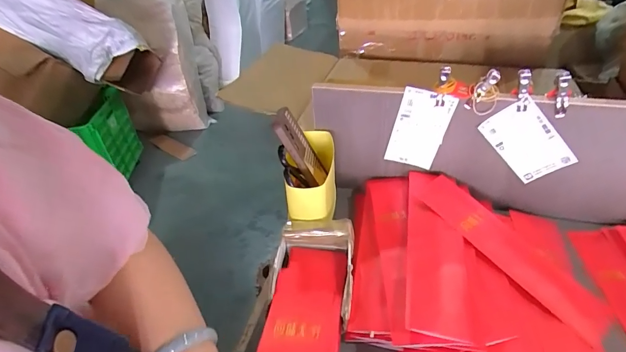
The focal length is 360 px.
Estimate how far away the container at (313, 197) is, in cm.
57.0
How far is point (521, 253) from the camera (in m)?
0.503
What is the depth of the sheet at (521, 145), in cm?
52.6
